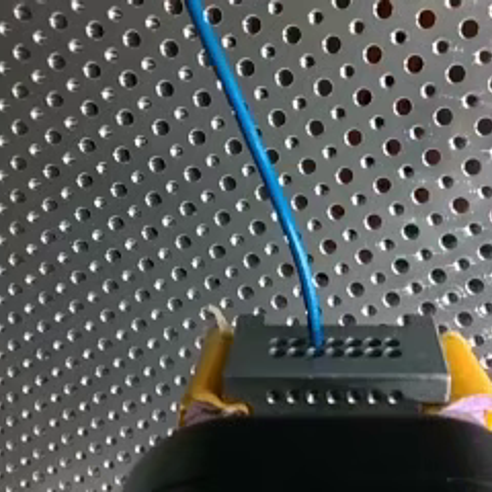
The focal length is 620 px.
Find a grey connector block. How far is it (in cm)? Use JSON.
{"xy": [376, 372], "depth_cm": 10.9}
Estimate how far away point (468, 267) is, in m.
0.323
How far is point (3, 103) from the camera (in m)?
0.339
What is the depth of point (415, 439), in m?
0.080
